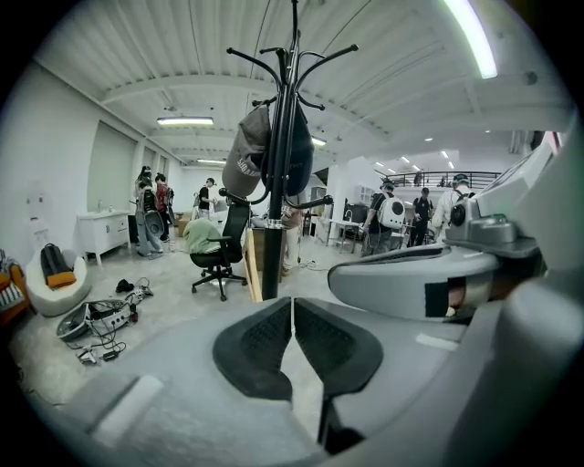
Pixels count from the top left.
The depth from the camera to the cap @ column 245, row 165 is 0.34 m.
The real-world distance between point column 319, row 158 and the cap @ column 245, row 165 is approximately 4.81 m.
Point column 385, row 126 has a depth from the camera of 2.13 m.
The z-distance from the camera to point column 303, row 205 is 0.32 m.
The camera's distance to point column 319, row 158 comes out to 4.38 m.
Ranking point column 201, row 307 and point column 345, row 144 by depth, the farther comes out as point column 345, row 144.
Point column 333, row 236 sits 4.14 m from the camera.
